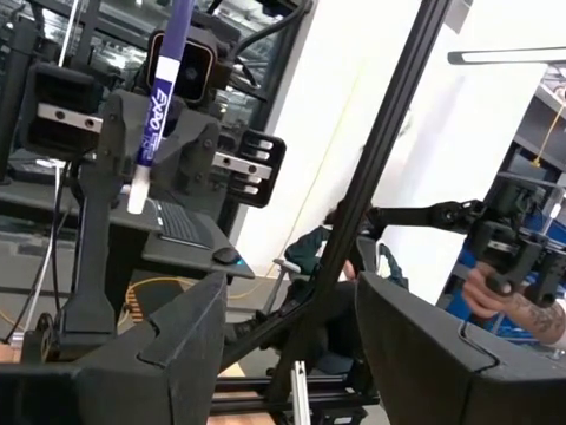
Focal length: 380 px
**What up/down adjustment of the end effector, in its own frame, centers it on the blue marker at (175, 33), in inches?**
Up: 3.1 in

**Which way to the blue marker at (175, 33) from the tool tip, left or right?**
Left

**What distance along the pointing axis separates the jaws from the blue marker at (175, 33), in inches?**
5.8 in

